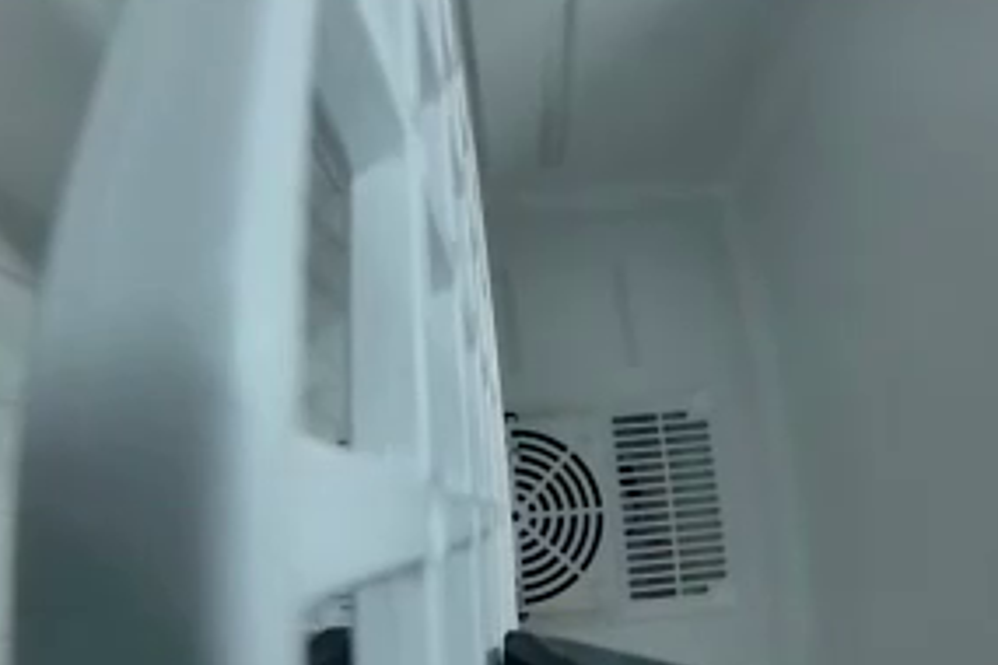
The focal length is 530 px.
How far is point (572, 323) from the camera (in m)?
0.253
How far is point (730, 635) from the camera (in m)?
0.207
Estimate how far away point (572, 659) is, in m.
0.082
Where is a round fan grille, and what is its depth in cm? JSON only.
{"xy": [558, 498], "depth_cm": 22.9}
